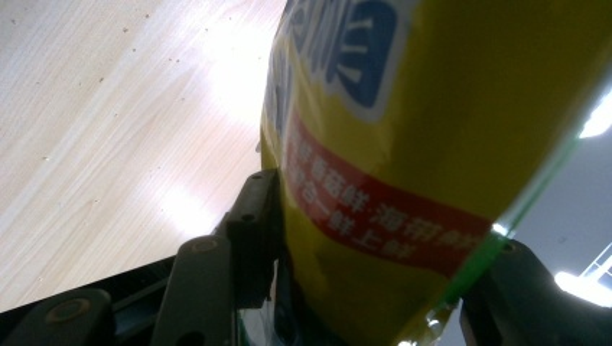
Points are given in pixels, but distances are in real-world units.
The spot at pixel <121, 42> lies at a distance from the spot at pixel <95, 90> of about 3.7 centimeters.
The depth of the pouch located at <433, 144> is 4.4 centimeters.
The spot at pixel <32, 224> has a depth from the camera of 24.0 centimeters.
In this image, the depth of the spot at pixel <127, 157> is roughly 27.3 centimeters.
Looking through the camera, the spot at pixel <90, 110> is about 21.6 centimeters away.
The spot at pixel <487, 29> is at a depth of 3.7 centimeters.
